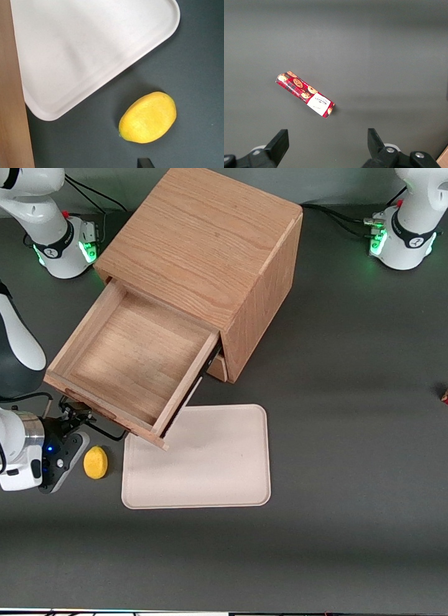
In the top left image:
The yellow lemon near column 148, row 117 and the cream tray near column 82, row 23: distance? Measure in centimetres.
16.3
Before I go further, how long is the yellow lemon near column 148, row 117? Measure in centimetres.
8.1
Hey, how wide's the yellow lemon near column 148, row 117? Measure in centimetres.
5.5
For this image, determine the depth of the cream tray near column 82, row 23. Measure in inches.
14.0
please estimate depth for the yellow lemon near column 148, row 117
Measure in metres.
0.311
